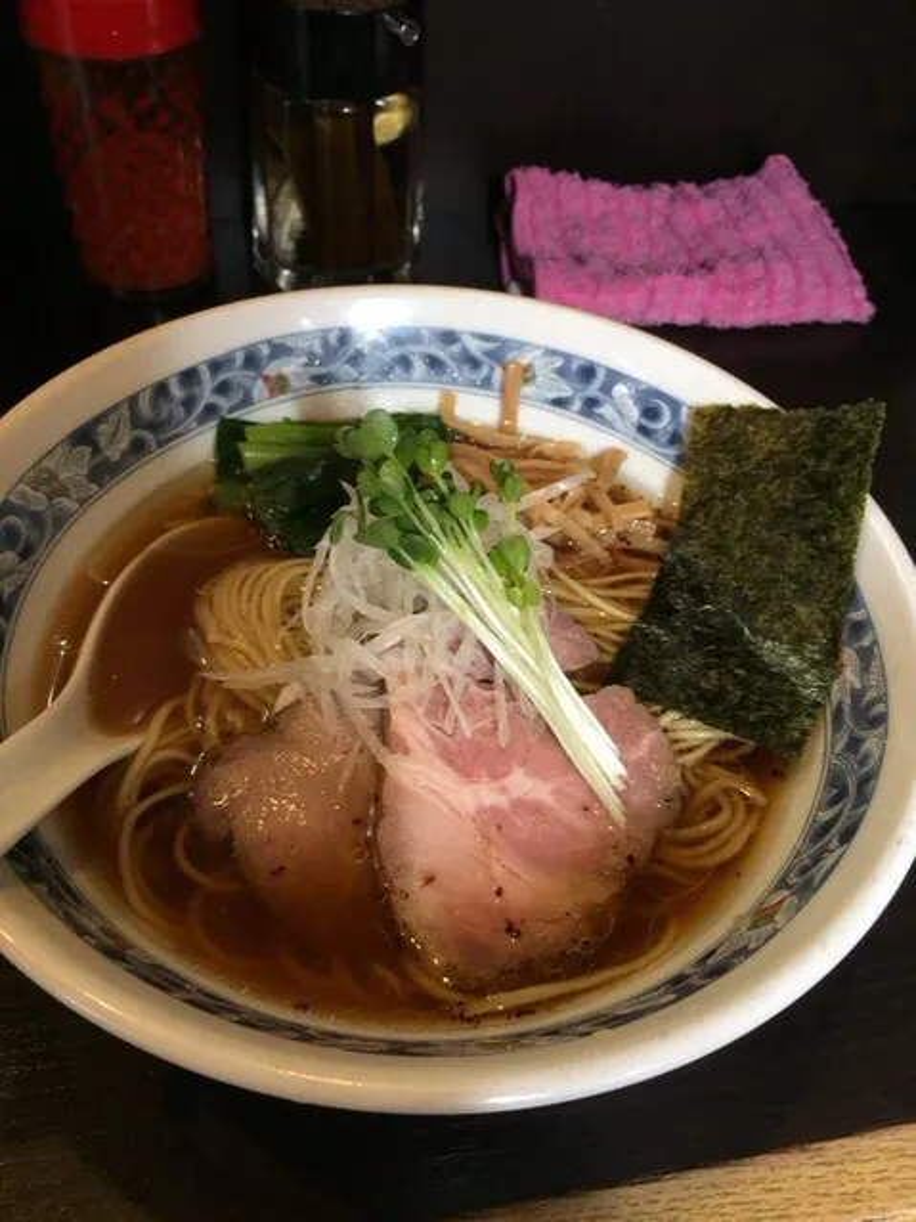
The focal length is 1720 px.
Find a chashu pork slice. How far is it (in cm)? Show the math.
Position in the image: (511, 836)
Endpoints: (400, 924), (656, 721)
Size in pixels = √((656 − 400)² + (924 − 721)²) = 327 px
Real size ≈ 6.5 cm
Distance from the camera = focal length × real size ÷ size in pixels = 1720 × 6.5 ÷ 327 = 34.2 cm
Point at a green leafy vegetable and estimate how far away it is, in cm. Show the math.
Position in the image: (471, 572)
Endpoints: (364, 419), (620, 817)
Size in pixels = √((620 − 364)² + (817 − 419)²) = 473 px
Real size ≈ 9.8 cm
Distance from the camera = focal length × real size ÷ size in pixels = 1720 × 9.8 ÷ 473 = 35.6 cm
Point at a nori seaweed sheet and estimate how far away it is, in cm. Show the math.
Position in the image: (756, 570)
Endpoints: (714, 723), (806, 410)
Size in pixels = √((806 − 714)² + (723 − 410)²) = 326 px
Real size ≈ 7.1 cm
Distance from the camera = focal length × real size ÷ size in pixels = 1720 × 7.1 ÷ 326 = 37.5 cm
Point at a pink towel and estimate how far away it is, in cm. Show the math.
Position in the image: (683, 249)
Endpoints: (507, 234), (859, 276)
Size in pixels = √((859 − 507)² + (276 − 234)²) = 354 px
Real size ≈ 10.4 cm
Distance from the camera = focal length × real size ÷ size in pixels = 1720 × 10.4 ÷ 354 = 50.5 cm
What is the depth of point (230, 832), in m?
0.35
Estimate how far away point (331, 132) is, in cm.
45.0
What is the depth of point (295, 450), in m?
0.41
